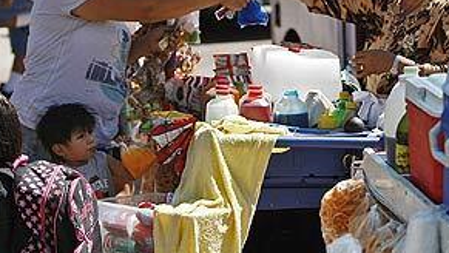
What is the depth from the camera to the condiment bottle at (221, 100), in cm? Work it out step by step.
Edge pixels: (221, 77), (221, 120)
Actual span across the view ~ 16.0 cm
Span in pixels = 120 - 77 = 43 px
Focal length ~ 1450 px
Depth = focal length * actual span / span in pixels = 1450 * 16.0 / 43 = 539.5 cm
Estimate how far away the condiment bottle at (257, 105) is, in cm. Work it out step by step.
Edge pixels: (256, 84), (256, 121)
Actual span across the view ~ 13.7 cm
Span in pixels = 121 - 84 = 37 px
Depth = focal length * actual span / span in pixels = 1450 * 13.7 / 37 = 536.9 cm
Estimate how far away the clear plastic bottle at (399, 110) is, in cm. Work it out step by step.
Edge pixels: (412, 66), (387, 160)
Actual span across the view ~ 30.4 cm
Span in pixels = sqrt((412 - 387)**2 + (160 - 66)**2) = 97 px
Depth = focal length * actual span / span in pixels = 1450 * 30.4 / 97 = 454.4 cm
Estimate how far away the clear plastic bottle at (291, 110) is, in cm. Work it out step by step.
Edge pixels: (291, 89), (291, 126)
Actual span across the view ~ 14.1 cm
Span in pixels = 126 - 89 = 37 px
Depth = focal length * actual span / span in pixels = 1450 * 14.1 / 37 = 552.6 cm
